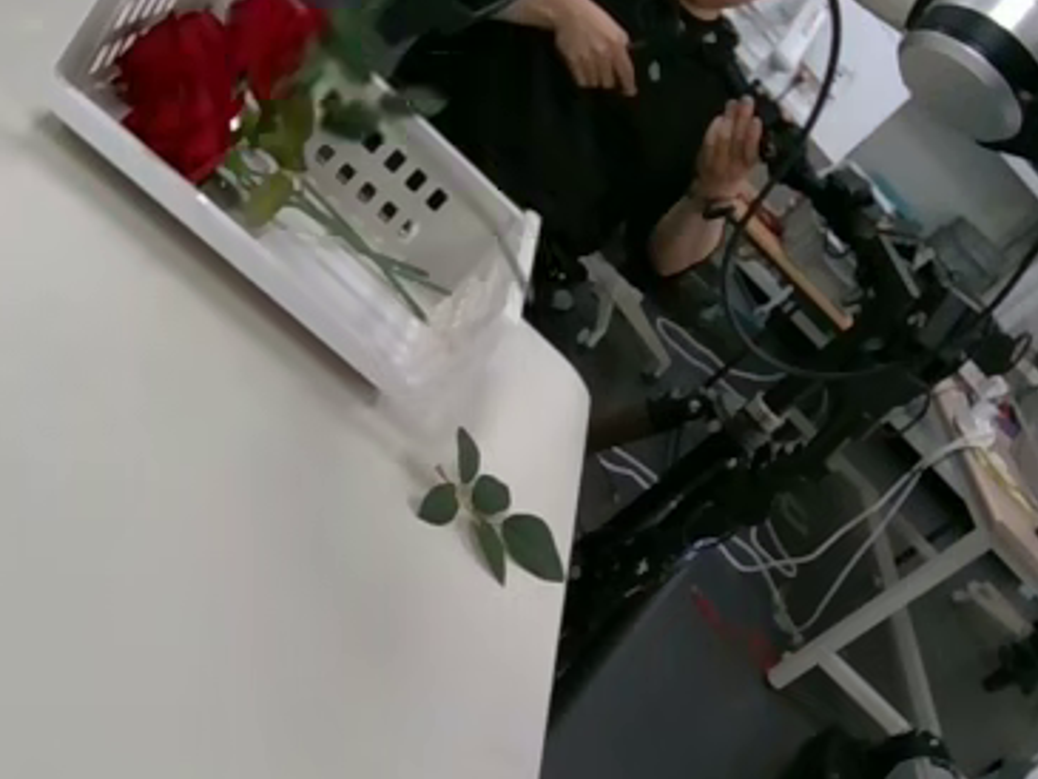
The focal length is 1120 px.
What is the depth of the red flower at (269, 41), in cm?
80.7
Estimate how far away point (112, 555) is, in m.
0.550
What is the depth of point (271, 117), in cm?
86.2
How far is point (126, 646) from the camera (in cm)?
52.0
